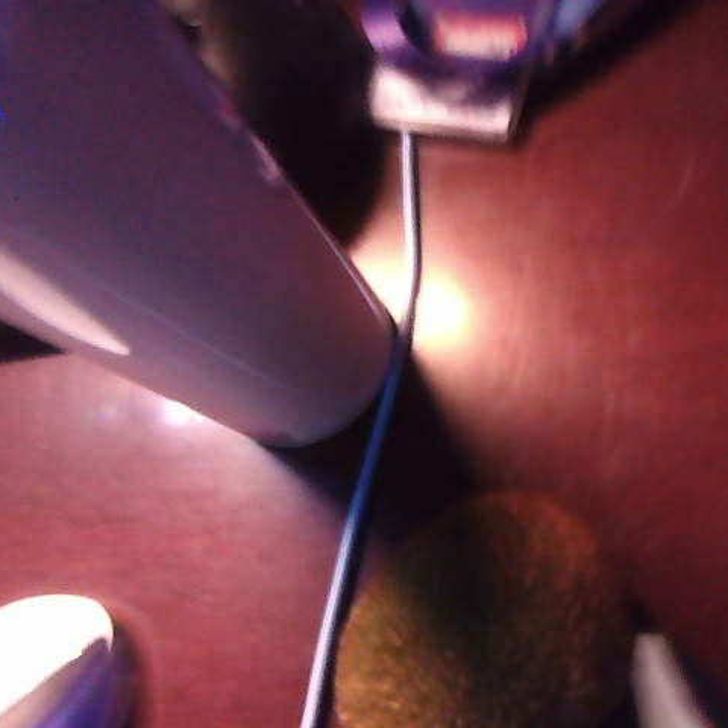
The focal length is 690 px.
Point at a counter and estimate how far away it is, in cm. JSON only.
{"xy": [706, 305], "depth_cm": 20.4}
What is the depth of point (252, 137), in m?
0.147
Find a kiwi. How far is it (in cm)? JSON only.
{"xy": [478, 615], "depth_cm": 14.3}
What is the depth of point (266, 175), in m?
0.150
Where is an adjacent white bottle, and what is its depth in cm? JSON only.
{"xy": [146, 229], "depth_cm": 12.3}
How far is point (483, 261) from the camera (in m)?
0.228
